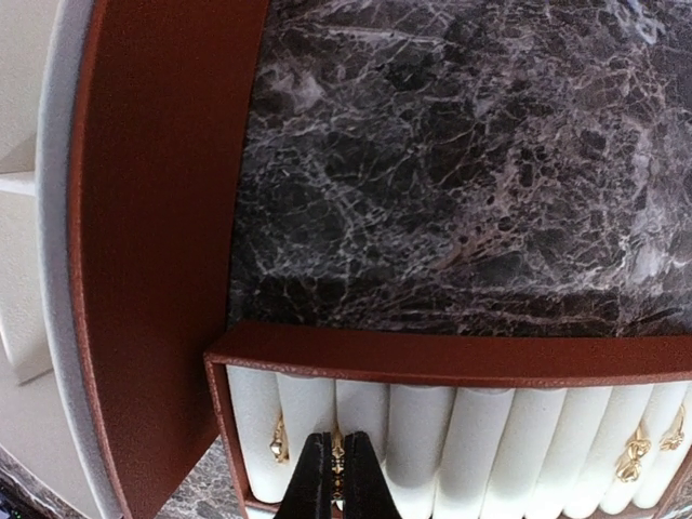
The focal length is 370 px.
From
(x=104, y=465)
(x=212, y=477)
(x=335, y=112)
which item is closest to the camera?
(x=104, y=465)

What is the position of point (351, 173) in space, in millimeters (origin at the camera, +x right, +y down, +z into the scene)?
(4, -23, 96)

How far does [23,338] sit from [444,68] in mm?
172

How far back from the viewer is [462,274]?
0.096 meters

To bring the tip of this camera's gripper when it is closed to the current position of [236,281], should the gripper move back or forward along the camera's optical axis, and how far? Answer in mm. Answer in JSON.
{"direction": "forward", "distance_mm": 18}

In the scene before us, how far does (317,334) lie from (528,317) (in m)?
0.060

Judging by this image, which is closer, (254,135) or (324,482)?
(324,482)

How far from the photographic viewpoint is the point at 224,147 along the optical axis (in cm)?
9.0

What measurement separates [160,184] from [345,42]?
60mm

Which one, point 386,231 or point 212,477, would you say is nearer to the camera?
point 386,231

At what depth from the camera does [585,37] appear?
0.235 feet

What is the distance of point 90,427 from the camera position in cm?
6.2

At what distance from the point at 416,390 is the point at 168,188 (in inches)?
2.83

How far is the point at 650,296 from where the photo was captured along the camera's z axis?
83 millimetres

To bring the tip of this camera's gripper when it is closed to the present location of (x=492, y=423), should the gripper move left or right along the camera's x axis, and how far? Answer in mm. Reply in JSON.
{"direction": "right", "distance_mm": 38}

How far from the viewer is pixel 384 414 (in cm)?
8.6

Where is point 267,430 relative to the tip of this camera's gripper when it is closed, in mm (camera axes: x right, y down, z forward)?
(-20, -4, 2)

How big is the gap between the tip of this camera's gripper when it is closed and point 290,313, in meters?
0.042

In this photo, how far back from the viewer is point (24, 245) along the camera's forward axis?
10.6 centimetres

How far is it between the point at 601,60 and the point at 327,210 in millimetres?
89

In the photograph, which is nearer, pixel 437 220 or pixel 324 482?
pixel 324 482

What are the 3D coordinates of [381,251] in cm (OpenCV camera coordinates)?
(1.2, -0.2, 9.9)

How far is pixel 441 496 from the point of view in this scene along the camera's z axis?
0.088m

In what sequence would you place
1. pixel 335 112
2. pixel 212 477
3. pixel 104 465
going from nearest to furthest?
pixel 104 465
pixel 335 112
pixel 212 477

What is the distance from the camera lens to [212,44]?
0.072 meters

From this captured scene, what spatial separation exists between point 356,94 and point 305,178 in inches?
1.05

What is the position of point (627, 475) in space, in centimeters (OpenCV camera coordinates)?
(8.6, 6.3, 7.2)
